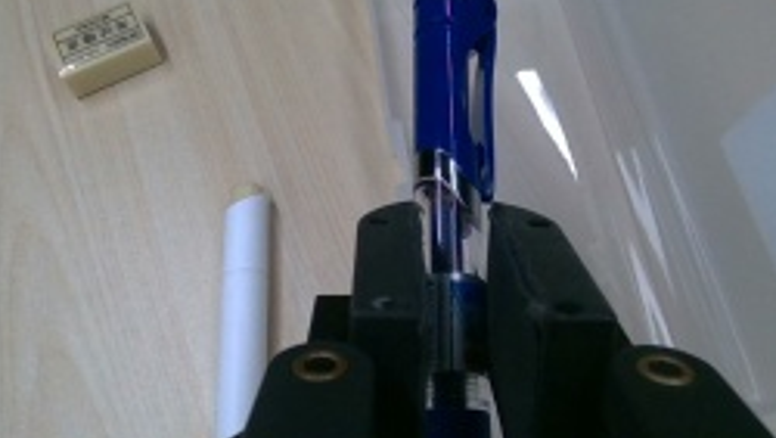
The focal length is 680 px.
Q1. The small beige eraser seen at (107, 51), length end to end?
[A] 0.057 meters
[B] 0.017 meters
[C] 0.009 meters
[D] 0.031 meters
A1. [D]

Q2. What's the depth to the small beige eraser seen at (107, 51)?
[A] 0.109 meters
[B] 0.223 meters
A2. [B]

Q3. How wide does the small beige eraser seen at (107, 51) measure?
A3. 0.022 meters

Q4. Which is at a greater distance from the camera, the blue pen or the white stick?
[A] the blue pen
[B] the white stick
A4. [B]

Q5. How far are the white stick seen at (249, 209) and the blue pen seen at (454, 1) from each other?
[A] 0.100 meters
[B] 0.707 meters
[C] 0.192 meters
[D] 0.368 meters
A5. [A]

